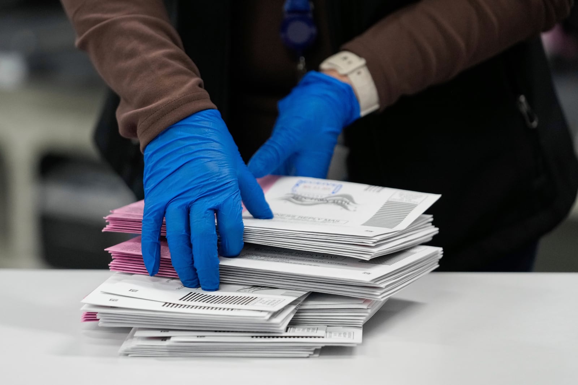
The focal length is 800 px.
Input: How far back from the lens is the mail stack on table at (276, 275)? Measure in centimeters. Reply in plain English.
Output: From where the picture was taken, the mail stack on table at (276, 275) is about 71.0 cm away.
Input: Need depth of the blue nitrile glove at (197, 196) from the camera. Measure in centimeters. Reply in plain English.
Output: The camera is separated from the blue nitrile glove at (197, 196) by 74.6 cm.
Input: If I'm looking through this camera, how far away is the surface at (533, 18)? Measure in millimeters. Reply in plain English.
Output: From the lens, the surface at (533, 18) is about 965 mm away.
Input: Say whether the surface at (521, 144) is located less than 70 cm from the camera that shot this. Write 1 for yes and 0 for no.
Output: 0
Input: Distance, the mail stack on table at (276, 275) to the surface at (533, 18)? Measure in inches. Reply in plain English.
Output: The mail stack on table at (276, 275) and the surface at (533, 18) are 19.3 in apart.
